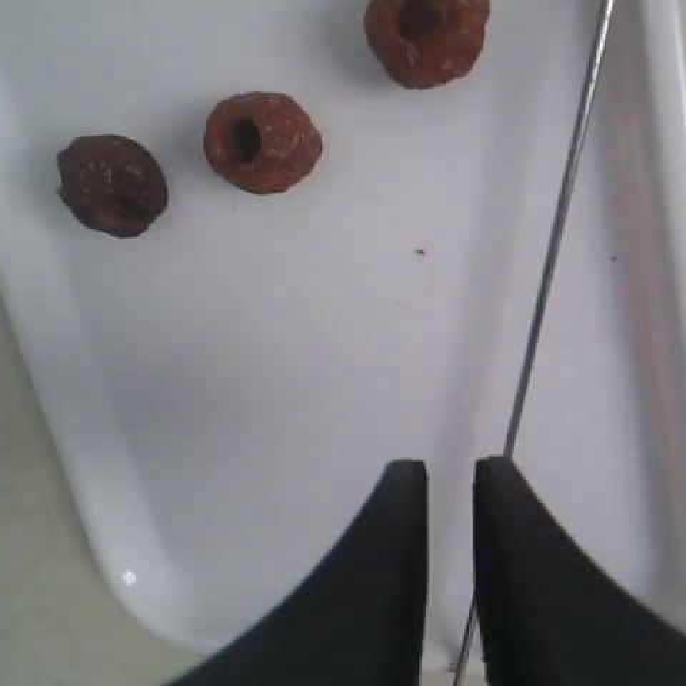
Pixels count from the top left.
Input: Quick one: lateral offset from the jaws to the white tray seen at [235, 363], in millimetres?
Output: 60 to the left
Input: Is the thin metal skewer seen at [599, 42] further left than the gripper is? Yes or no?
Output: No.
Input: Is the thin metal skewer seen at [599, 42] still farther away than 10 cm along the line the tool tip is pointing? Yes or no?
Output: No.
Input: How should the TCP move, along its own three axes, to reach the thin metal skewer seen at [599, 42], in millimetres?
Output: 31 to the right, 75 up and 56 forward
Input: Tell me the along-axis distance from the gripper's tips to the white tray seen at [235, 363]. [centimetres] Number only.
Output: 8
